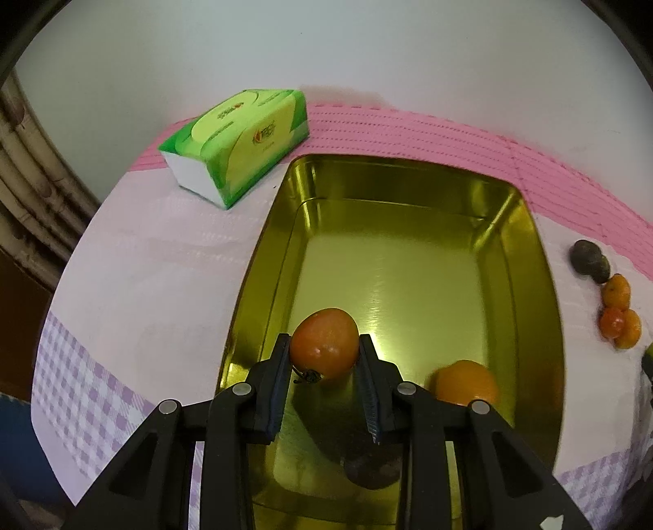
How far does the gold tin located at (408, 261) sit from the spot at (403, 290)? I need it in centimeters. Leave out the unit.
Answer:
2.3
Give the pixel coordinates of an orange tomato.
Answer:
(325, 349)
